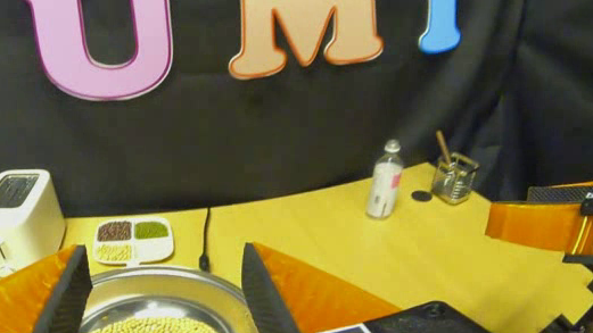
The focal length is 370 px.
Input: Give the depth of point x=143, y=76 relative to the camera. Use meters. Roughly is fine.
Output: 0.58
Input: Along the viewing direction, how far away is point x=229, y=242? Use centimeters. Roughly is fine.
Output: 68
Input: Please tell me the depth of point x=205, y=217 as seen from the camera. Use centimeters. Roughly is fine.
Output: 75
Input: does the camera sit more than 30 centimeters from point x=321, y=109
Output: yes
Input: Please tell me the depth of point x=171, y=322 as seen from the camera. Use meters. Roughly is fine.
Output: 0.42
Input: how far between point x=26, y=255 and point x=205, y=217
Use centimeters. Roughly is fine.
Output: 37
